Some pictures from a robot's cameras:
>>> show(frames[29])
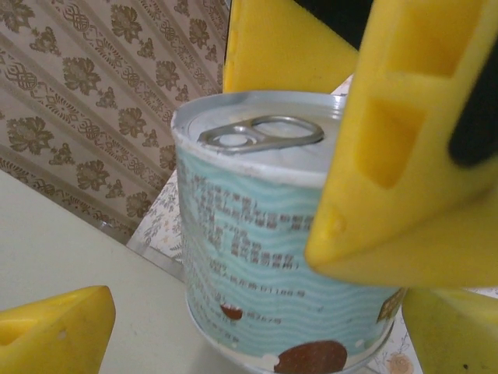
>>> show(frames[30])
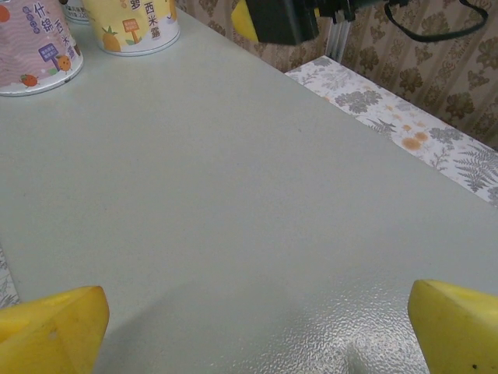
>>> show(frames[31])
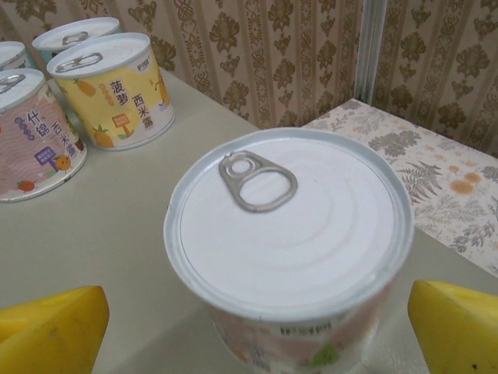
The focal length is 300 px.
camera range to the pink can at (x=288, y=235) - 85 millimeters
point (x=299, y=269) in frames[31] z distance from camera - 78 millimeters
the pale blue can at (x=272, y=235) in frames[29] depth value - 61 millimeters
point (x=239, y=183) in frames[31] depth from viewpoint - 101 millimeters
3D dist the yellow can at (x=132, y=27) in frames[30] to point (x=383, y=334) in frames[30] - 262 millimeters
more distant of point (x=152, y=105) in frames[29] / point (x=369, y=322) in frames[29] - point (x=152, y=105) in frames[29]
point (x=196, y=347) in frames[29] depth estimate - 157 millimeters
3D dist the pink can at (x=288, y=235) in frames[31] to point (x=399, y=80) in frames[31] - 891 millimeters
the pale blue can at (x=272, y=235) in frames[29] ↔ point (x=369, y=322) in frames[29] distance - 37 millimeters
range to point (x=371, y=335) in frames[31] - 116 millimeters
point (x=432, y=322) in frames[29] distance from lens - 79 millimeters
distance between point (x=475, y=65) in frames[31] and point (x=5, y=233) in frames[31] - 848 millimeters
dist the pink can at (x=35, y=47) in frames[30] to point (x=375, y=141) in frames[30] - 235 millimeters
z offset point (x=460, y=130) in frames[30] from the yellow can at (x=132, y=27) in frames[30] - 541 millimeters
